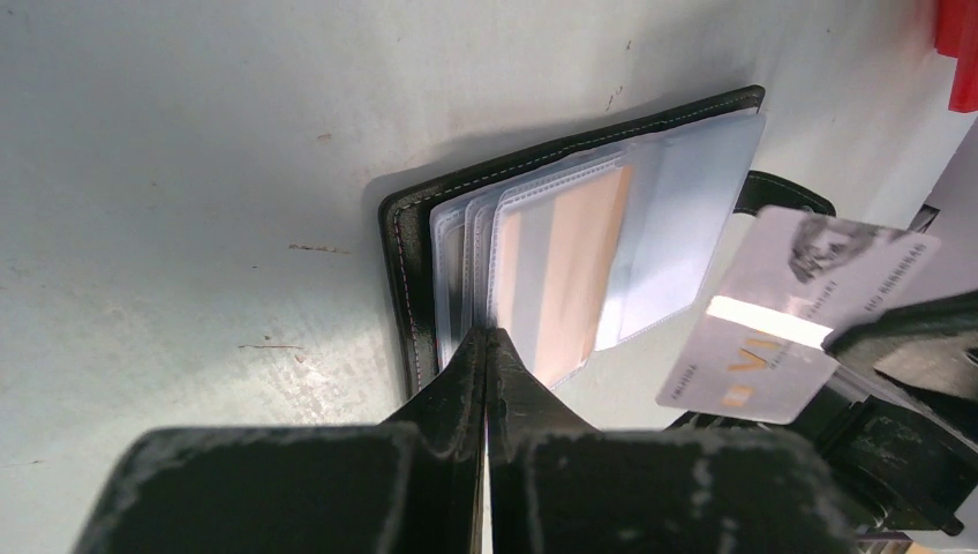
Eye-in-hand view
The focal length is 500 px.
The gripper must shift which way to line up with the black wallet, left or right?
right
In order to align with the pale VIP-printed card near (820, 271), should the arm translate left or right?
right
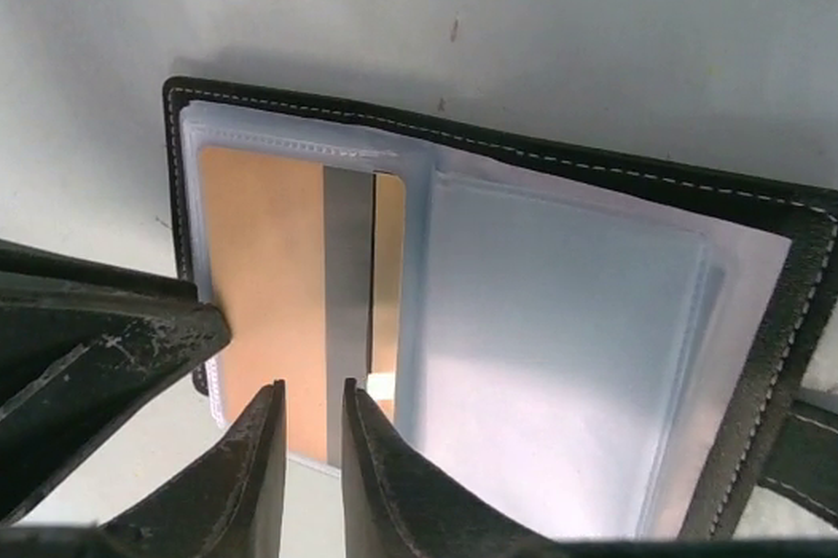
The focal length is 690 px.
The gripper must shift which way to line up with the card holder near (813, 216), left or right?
right
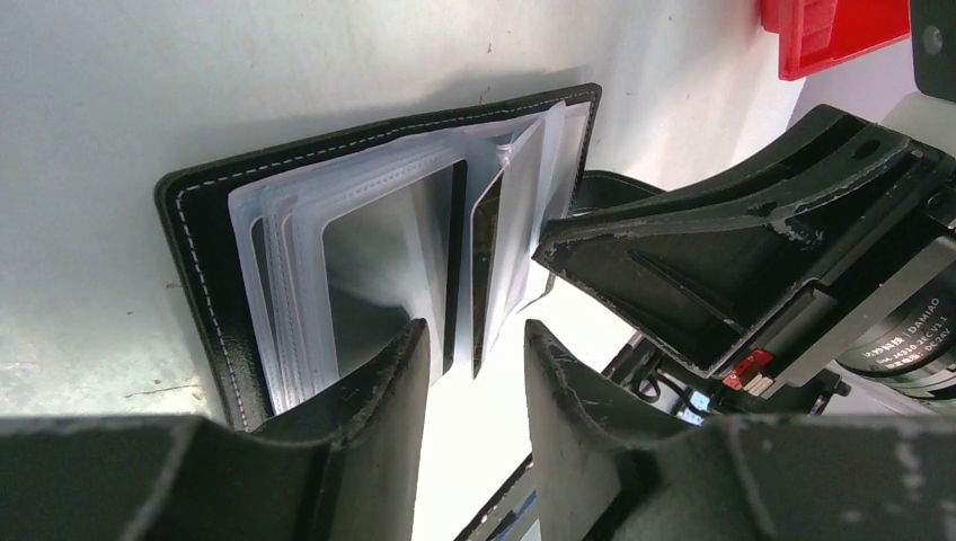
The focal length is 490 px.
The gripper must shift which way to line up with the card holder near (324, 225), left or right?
left
